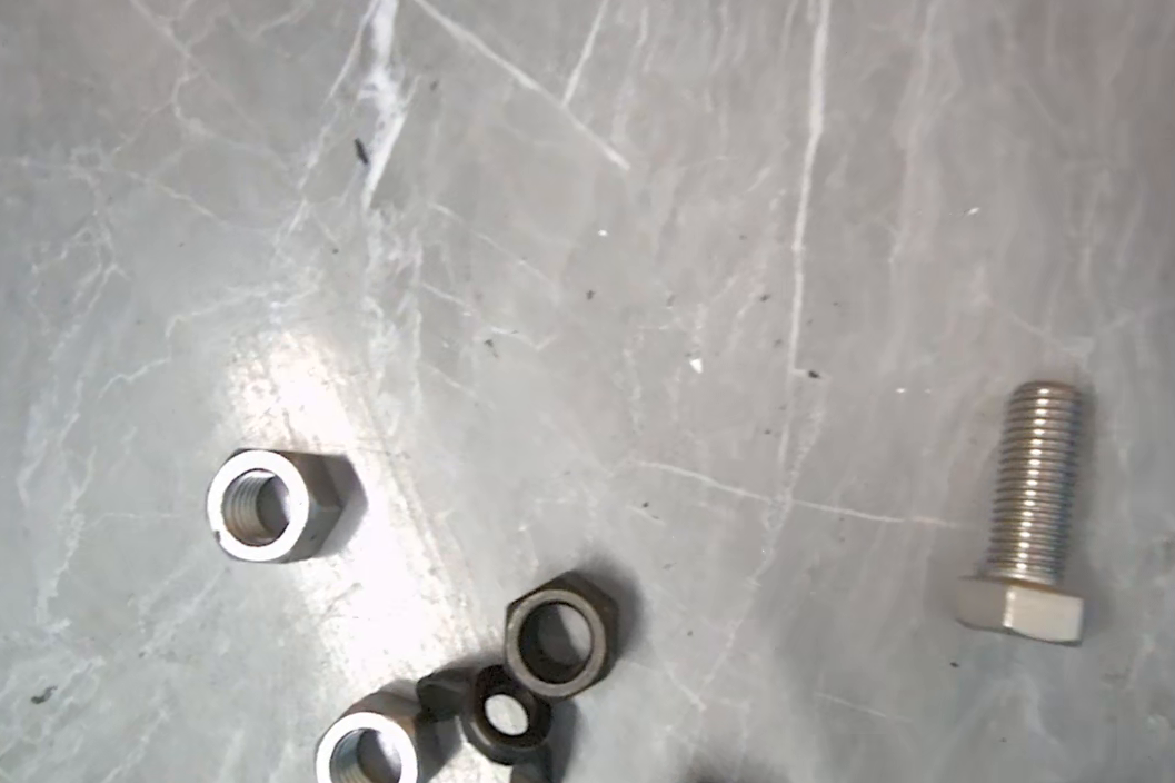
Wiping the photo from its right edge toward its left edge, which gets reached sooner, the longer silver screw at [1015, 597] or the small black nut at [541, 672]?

The longer silver screw

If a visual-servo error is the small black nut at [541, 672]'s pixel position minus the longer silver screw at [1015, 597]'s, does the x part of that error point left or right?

Left

